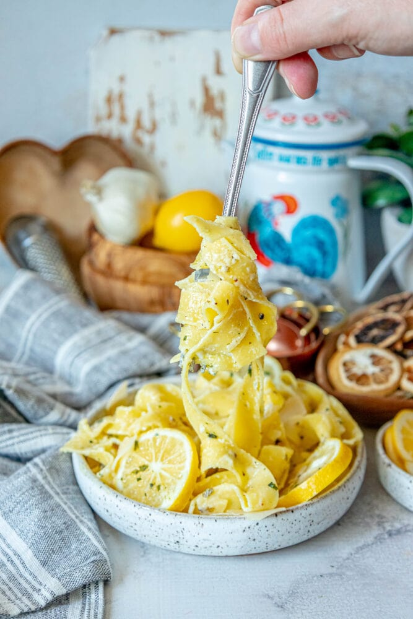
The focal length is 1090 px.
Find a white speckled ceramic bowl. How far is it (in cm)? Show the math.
Location: (220, 525)
Edges: (96, 513), (342, 515)
Size in pixels = sqrt((342 - 96)^2 + (515 - 513)^2) = 246 px
Real size: about 15.7 cm
Distance = focal length * real size / size in pixels = 1090 * 15.7 / 246 = 69.6 cm
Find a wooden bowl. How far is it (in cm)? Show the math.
Location: (132, 275)
Edges: (80, 267), (186, 277)
Size in pixels = sqrt((186 - 80)^2 + (277 - 267)^2) = 106 px
Real size: about 9.8 cm
Distance = focal length * real size / size in pixels = 1090 * 9.8 / 106 = 100.8 cm
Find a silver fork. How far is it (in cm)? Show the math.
Location: (246, 119)
Edges: (228, 216), (269, 4)
Size in pixels = sqrt((269 - 228)^2 + (216 - 4)^2) = 216 px
Real size: about 13.9 cm
Distance = focal length * real size / size in pixels = 1090 * 13.9 / 216 = 70.1 cm
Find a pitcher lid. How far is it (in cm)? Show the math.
Location: (308, 122)
Edges: (257, 120), (366, 126)
Size in pixels = sqrt((366 - 257)^2 + (126 - 120)^2) = 109 px
Real size: about 9.7 cm
Distance = focal length * real size / size in pixels = 1090 * 9.7 / 109 = 97.0 cm
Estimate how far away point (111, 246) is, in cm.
102.1
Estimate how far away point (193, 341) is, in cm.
69.7
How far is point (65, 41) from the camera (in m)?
1.11
